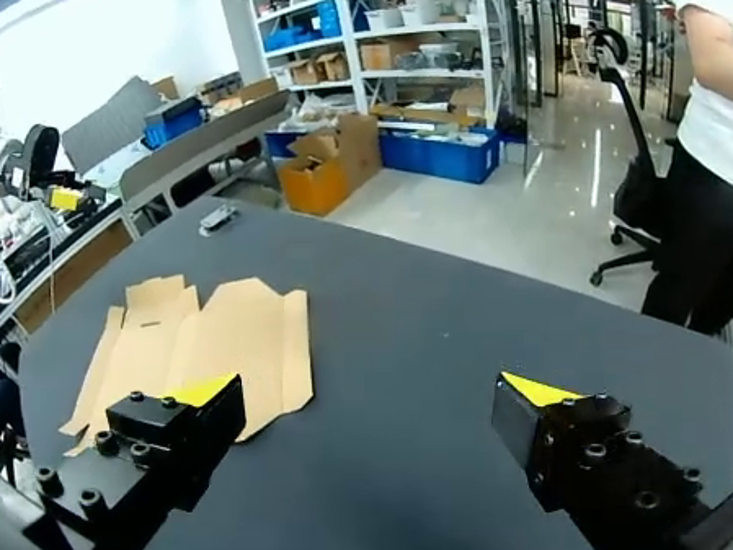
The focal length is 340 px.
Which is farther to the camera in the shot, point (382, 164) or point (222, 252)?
point (382, 164)

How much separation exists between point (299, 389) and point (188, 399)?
11.53 inches

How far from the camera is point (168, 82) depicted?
2.572 meters

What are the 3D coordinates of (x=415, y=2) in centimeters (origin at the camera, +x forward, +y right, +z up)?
(185.4, 33.9, 192.3)

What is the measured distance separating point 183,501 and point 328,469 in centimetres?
26.1

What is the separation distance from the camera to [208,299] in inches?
20.32

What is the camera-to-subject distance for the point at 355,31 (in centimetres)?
230.5

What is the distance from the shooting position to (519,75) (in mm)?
1874

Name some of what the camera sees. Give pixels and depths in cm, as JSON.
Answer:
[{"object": "box", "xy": [198, 343], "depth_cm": 44.4}]

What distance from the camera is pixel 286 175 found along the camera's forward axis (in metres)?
2.118

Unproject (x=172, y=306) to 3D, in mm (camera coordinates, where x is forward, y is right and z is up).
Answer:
(519, -331, -55)

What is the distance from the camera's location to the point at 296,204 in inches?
87.90

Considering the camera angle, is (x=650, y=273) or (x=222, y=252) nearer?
(x=222, y=252)

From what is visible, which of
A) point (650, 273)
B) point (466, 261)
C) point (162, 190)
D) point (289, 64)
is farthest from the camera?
point (289, 64)

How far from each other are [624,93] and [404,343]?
1.214 m

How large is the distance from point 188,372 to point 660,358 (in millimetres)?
595

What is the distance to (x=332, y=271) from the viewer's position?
1.698 ft

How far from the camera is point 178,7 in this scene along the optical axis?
2309 millimetres
